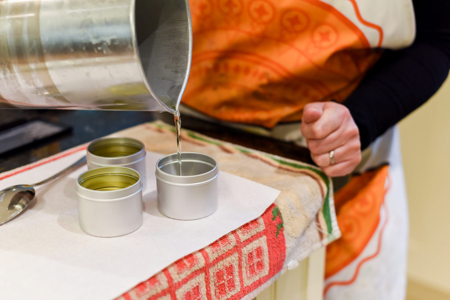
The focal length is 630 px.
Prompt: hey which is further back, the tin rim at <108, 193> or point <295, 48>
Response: Point <295, 48>

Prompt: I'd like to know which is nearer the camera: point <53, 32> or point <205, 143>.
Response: Point <53, 32>

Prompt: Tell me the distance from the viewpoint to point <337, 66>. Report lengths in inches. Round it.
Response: 33 in

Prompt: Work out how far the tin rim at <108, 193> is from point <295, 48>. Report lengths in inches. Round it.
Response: 14 in

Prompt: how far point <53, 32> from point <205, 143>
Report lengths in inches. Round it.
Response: 13 in

